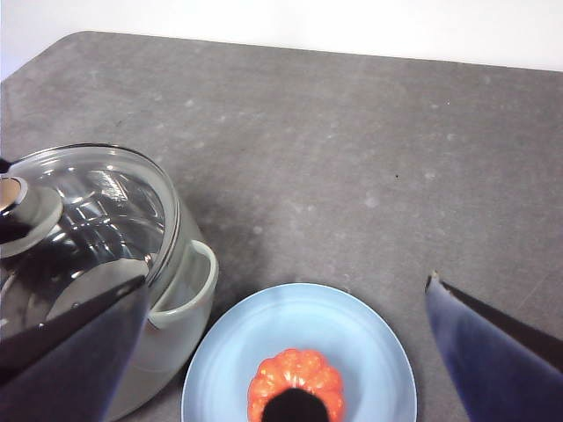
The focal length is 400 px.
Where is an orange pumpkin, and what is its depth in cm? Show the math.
Location: (305, 369)
Edge pixels: (250, 385), (342, 385)
Size in the image = 342 - 250 = 92 px
True size ≈ 7.3 cm
Distance = focal length · true size / size in the image = 400 · 7.3 / 92 = 31.7 cm
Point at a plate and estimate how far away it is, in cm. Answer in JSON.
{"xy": [300, 316], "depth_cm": 40.2}
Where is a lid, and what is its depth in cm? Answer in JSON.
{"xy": [91, 211], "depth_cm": 42.4}
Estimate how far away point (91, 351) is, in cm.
9.5
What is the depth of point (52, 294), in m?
0.44
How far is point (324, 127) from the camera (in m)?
0.59
